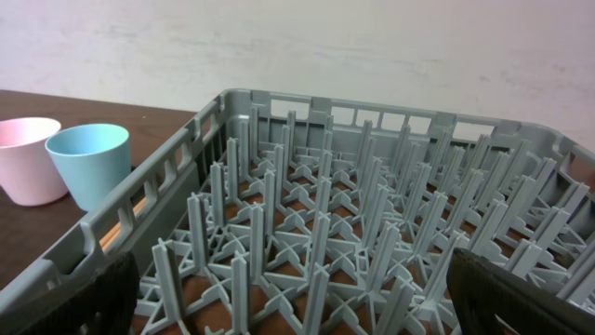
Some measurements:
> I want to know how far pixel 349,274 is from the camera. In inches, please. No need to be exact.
About 11 in
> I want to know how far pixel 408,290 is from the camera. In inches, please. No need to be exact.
About 7 in
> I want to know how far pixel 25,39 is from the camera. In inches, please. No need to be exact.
About 23 in
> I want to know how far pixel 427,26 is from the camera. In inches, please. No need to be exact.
About 20 in
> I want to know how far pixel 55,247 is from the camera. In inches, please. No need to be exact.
About 7 in
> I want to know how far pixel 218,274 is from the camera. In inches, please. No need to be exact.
About 11 in
